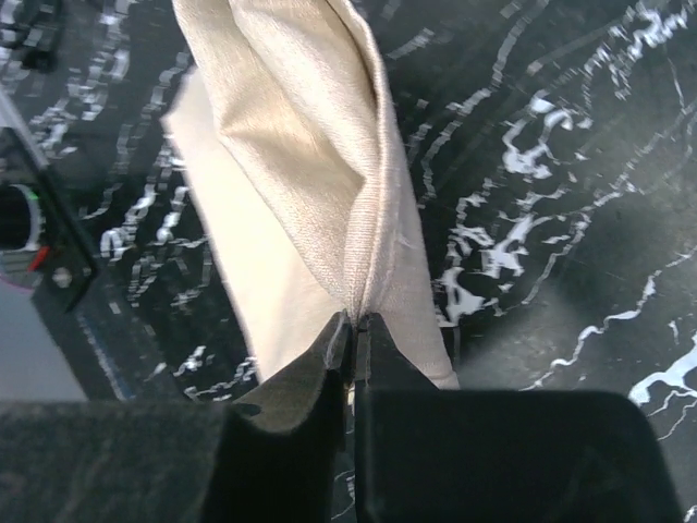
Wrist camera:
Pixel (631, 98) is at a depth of 21.5 centimetres.
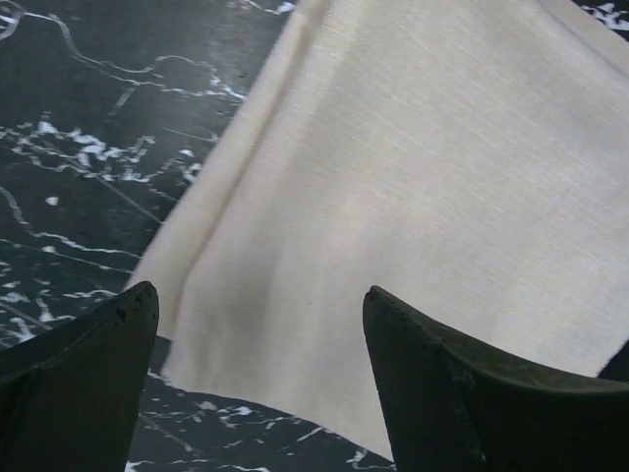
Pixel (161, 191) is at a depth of 21.7 centimetres.
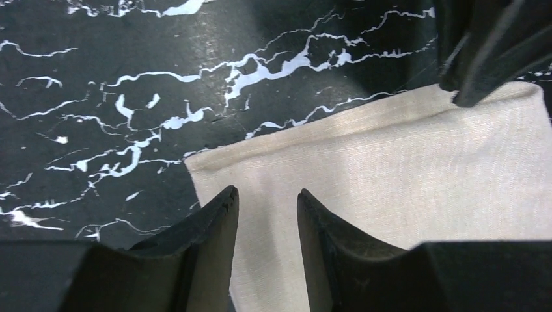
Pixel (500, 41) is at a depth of 10.9 centimetres.
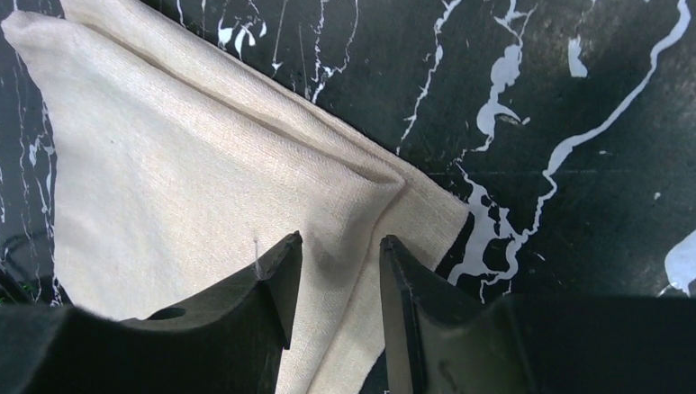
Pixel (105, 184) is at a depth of 26.5 centimetres.
